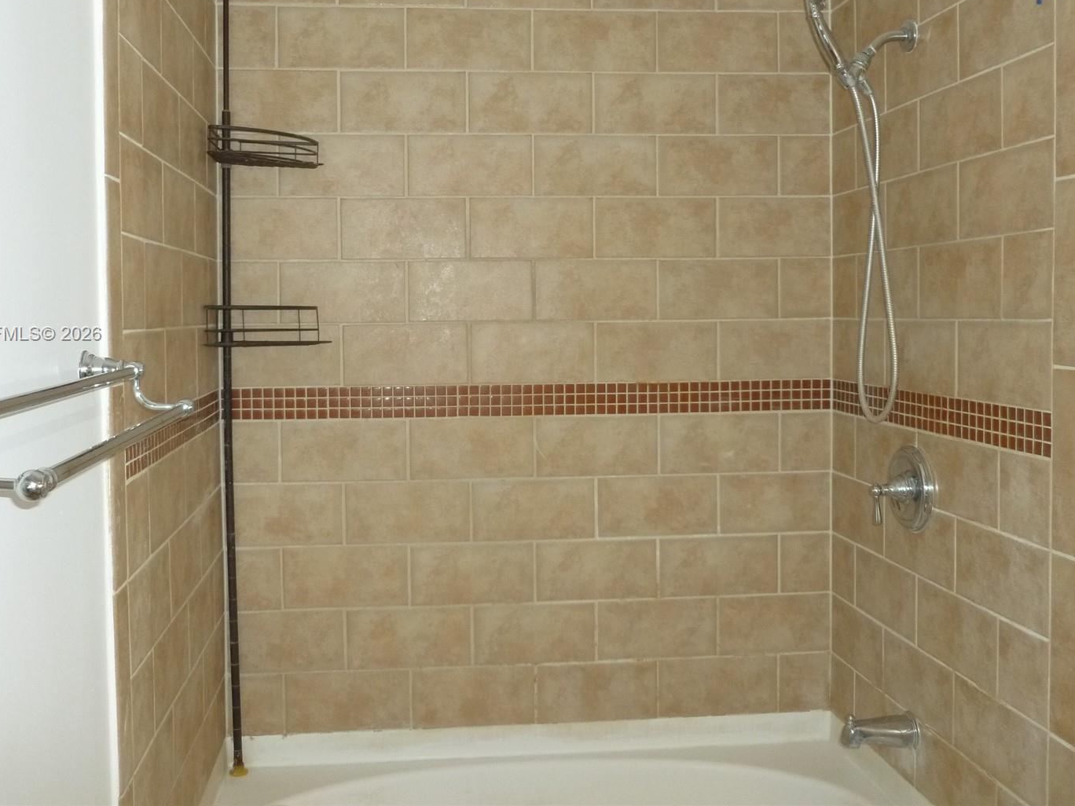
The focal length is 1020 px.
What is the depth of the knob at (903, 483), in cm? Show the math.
Endpoints: (909, 444), (909, 531)
Actual size ≈ 18.1 cm
Size in pixels = 531 - 444 = 87 px
Depth = focal length · actual size / size in pixels = 1020 · 18.1 / 87 = 212.2 cm
